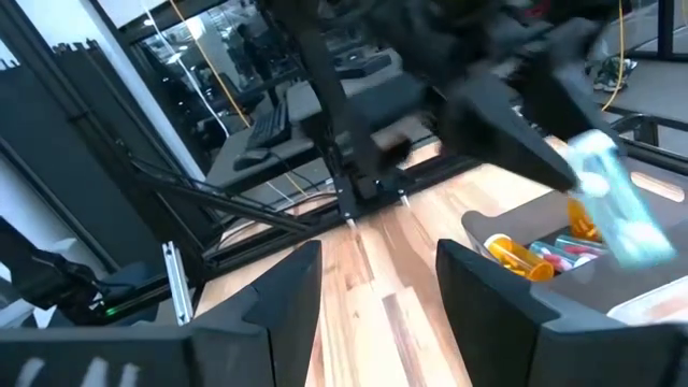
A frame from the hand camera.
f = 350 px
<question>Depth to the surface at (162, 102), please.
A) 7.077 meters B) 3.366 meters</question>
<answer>B</answer>
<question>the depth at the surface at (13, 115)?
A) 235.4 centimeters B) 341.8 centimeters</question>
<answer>A</answer>
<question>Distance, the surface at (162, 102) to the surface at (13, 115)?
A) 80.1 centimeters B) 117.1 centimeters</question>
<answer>B</answer>
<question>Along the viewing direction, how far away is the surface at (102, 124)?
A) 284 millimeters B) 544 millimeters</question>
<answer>B</answer>
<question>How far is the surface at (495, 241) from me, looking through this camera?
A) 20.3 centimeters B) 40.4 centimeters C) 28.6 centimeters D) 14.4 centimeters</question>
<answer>B</answer>
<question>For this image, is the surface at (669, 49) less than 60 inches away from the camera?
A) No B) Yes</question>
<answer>A</answer>
